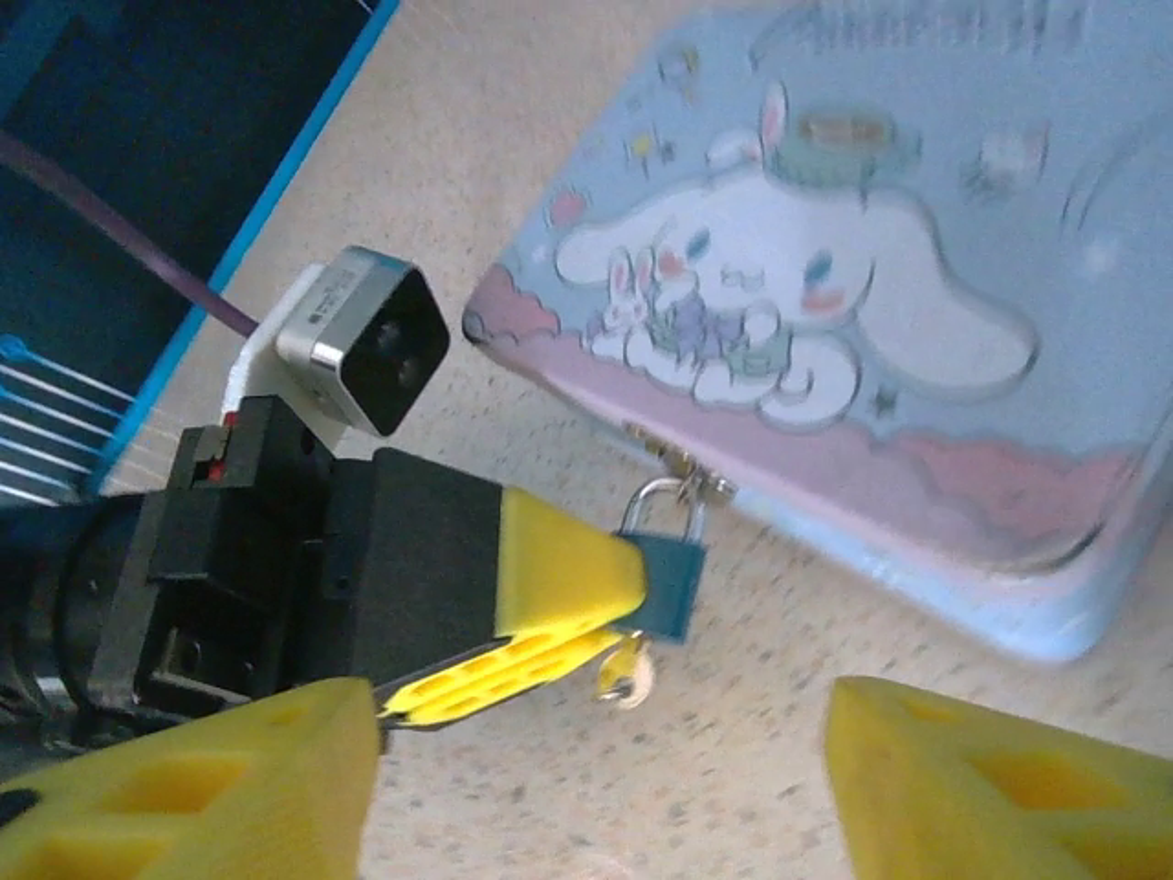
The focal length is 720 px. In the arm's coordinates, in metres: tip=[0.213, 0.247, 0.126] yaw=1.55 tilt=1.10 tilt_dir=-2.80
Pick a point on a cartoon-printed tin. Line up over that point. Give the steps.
Cartoon-printed tin: pixel (853, 248)
Where the gripper would land: (741, 749)
Offset right in the image ~ 0.038 m
Offset up in the image ~ 0.097 m
Image right, in the arm's axes = (cos(yaw), sin(yaw)) = (cos(1.55), sin(1.55)) = (0.021, 1.000)
Image up, in the arm's axes = (-sin(yaw), cos(yaw)) = (-1.000, 0.021)
Move = offset right * image right + offset up * image up = 0.038 * (0.021, 1.000) + 0.097 * (-1.000, 0.021) = (-0.096, 0.040) m
Goal = tip + move = (0.213, 0.247) + (-0.096, 0.040) = (0.117, 0.287) m
Distance to move = sqrt((-0.096)**2 + 0.040**2) = 0.104 m
Lined up before moving (within 0.02 m)? 0.104 >= 0.02, so no
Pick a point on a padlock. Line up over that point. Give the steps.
Padlock: pixel (673, 560)
Where the gripper would land: (741, 749)
Offset right in the image ~ -0.023 m
Offset up in the image ~ 0.048 m
Image right, in the arm's axes = (cos(yaw), sin(yaw)) = (cos(1.55), sin(1.55)) = (0.021, 1.000)
Image up, in the arm's axes = (-sin(yaw), cos(yaw)) = (-1.000, 0.021)
Move = offset right * image right + offset up * image up = -0.023 * (0.021, 1.000) + 0.048 * (-1.000, 0.021) = (-0.048, -0.022) m
Goal = tip + move = (0.213, 0.247) + (-0.048, -0.022) = (0.165, 0.225) m
Distance to move = sqrt((-0.048)**2 + (-0.022)**2) = 0.053 m
Lined up before moving (within 0.02 m)? 0.053 >= 0.02, so no
